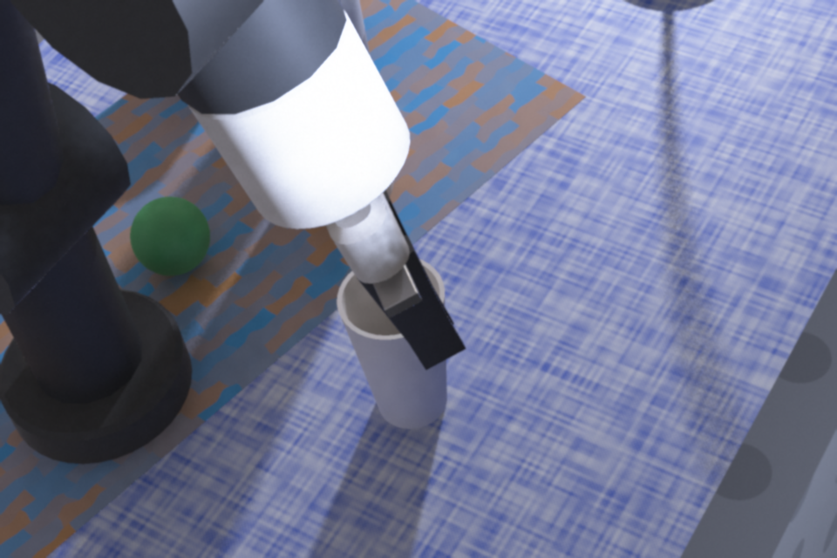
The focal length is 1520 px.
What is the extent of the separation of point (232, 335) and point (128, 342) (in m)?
0.09

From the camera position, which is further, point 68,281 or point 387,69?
point 387,69

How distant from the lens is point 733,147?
111.4cm

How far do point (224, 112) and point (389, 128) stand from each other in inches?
2.83

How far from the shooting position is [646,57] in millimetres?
1185

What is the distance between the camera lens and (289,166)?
594 mm

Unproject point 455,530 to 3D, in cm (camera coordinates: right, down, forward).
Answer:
(2.3, 15.6, 93.9)

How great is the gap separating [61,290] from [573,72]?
464 mm

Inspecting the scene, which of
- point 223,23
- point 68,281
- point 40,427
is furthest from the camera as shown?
point 40,427

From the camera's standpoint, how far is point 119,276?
3.624 ft

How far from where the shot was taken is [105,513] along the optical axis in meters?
0.98

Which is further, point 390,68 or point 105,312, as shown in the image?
point 390,68

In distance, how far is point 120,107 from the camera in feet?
4.00

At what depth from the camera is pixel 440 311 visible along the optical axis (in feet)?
2.26

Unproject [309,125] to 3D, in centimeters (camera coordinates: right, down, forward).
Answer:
(-4.2, -5.9, 58.3)

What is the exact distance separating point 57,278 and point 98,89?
0.37m

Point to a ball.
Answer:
[170, 235]

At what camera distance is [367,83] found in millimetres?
599
